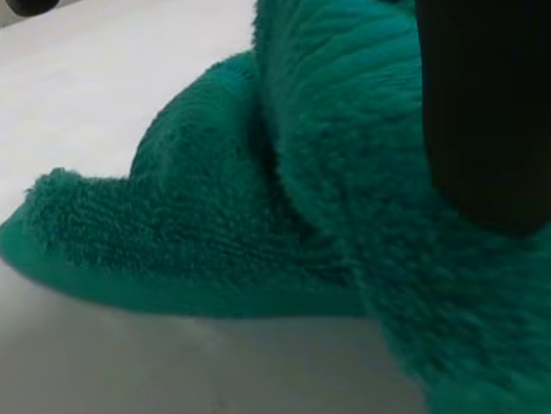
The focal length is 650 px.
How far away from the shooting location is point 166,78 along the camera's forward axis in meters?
0.38

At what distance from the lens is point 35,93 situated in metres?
0.40

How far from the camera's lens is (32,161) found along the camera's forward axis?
30.1 centimetres

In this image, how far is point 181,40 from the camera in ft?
1.46

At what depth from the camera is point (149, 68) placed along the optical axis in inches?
15.79

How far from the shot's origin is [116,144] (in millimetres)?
304
